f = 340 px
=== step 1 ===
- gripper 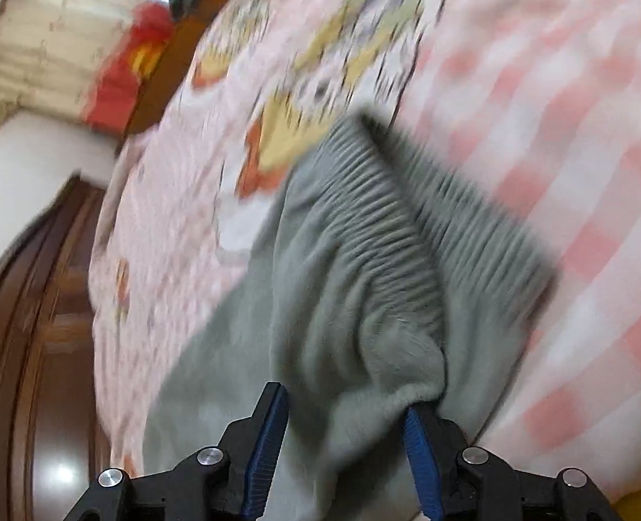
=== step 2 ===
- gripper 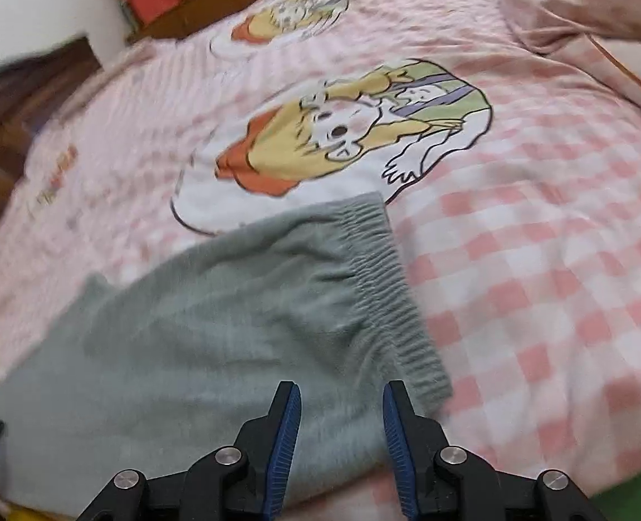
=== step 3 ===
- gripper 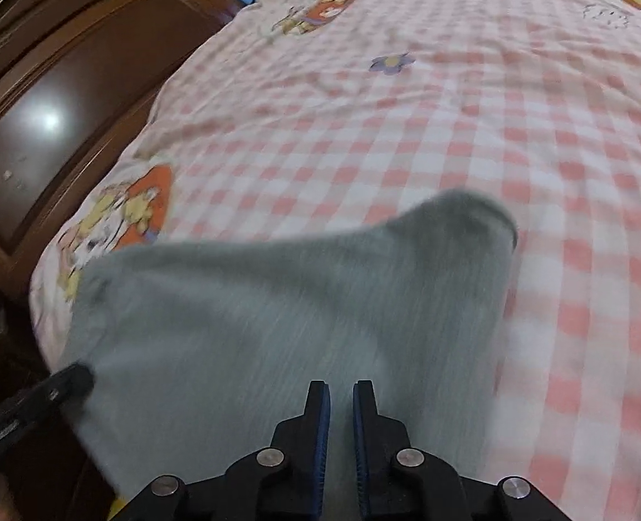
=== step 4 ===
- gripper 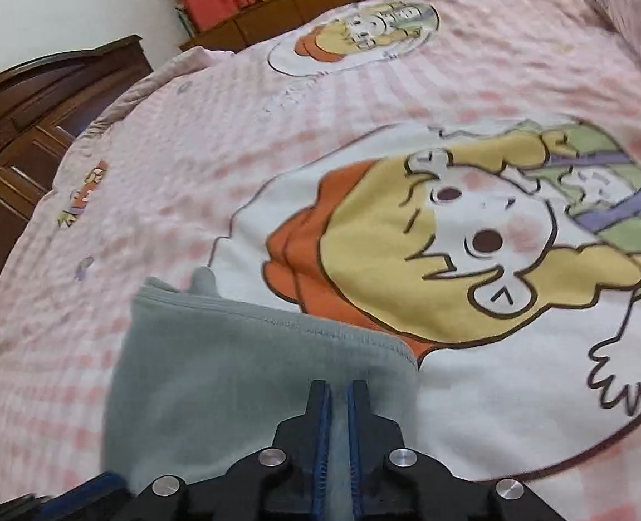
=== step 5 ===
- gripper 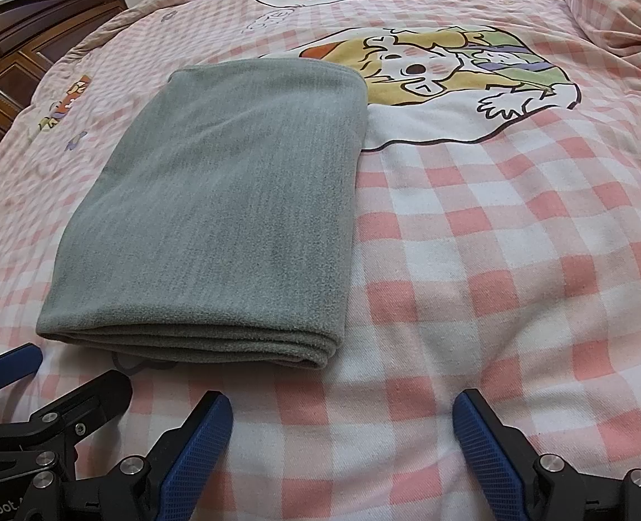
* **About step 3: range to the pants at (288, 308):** 16 centimetres
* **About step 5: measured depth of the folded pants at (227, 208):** 12 centimetres
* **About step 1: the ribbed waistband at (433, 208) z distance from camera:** 13 centimetres
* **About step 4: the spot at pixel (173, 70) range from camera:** 85 centimetres
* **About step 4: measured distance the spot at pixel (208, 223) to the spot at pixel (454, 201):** 21 centimetres
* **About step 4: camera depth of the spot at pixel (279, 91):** 54 centimetres
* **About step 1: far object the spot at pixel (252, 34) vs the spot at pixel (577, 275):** The spot at pixel (252, 34)
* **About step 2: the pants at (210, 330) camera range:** 19 centimetres
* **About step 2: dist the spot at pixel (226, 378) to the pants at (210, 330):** 3 centimetres
